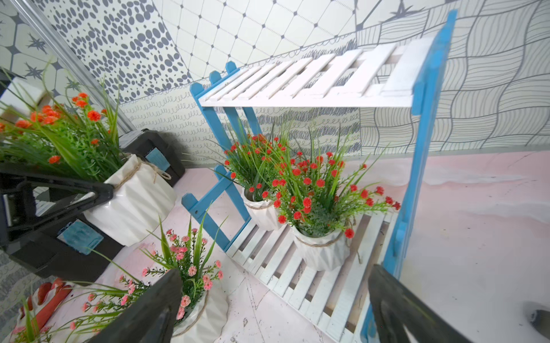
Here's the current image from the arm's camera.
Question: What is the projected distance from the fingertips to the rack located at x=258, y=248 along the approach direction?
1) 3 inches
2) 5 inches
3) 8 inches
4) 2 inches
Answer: 3

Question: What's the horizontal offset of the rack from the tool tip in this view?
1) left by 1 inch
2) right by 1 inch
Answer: 1

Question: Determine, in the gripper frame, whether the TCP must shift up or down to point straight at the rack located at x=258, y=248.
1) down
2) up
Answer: 1

